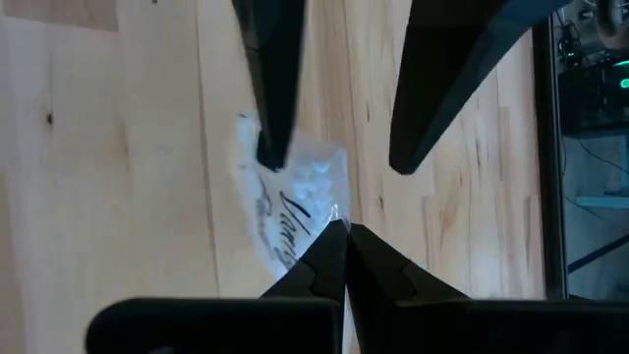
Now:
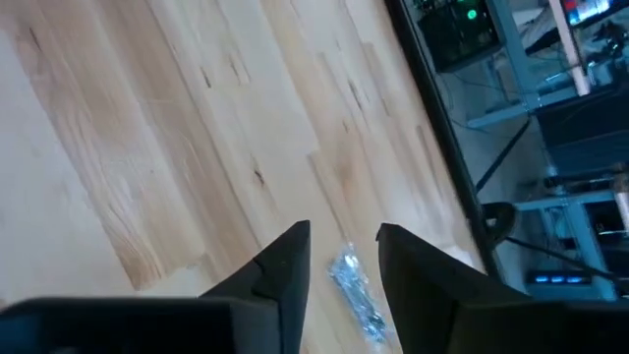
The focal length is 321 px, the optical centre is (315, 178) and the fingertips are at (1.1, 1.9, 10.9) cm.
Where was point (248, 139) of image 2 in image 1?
[382, 166]
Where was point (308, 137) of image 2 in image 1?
[428, 181]
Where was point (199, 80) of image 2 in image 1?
[362, 112]
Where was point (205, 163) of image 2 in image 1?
[348, 180]
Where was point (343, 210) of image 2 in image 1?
[435, 249]
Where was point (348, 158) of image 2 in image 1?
[454, 208]
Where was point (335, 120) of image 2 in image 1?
[454, 172]
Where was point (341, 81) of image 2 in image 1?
[470, 138]
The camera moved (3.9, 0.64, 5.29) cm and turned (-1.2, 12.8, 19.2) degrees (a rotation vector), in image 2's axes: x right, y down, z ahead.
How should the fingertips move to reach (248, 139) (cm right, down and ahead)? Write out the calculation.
Match in image 1: (382, 166)
Lens distortion: small
Without the rotation = (382, 166) rotated by (1.2, -12.8, -19.2) degrees = (302, 150)
Parallax in x = 302 - 248 = 54 px
Pixels from centre = 302 - 315 = -13 px
Depth = (focal length × move right - pixels from centre × move ahead) / parallax = (321 × 3.9 - (-13) × 5.29) / 54 = (1251.9 - (-68.77)) / 54 = 1320.67 / 54 = 24.5 cm
Right of the camera = (x - centre x) × depth / focal length = (248 - 315) × 24.5 / 321 = -5.1 cm
Down from the camera = (y - centre y) × depth / focal length = (139 - 178) × 24.5 / 321 = -3.0 cm
From the fingertips = (right, down, depth) - fingertips = (-5.1, -3.0, 24.5) - (1.1, 1.9, 10.9) = (-6.2, -4.9, 13.6) cm
Between the fingers? no
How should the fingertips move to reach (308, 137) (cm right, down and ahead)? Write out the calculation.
Match in image 1: (428, 181)
Lens distortion: small
Without the rotation = (428, 181) rotated by (1.2, -12.8, -19.2) degrees = (347, 150)
Parallax in x = 347 - 308 = 39 px
Pixels from centre = 347 - 315 = 32 px
Depth = (focal length × move right - pixels from centre × move ahead) / parallax = (321 × 3.9 - 32 × 5.29) / 39 = (1251.9 - 169.28) / 39 = 1082.62 / 39 = 27.8 cm
Right of the camera = (x - centre x) × depth / focal length = (308 - 315) × 27.8 / 321 = -0.6 cm
Down from the camera = (y - centre y) × depth / focal length = (137 - 178) × 27.8 / 321 = -3.6 cm
From the fingertips = (right, down, depth) - fingertips = (-0.6, -3.6, 27.8) - (1.1, 1.9, 10.9) = (-1.7, -5.5, 16.9) cm
Between the fingers? no
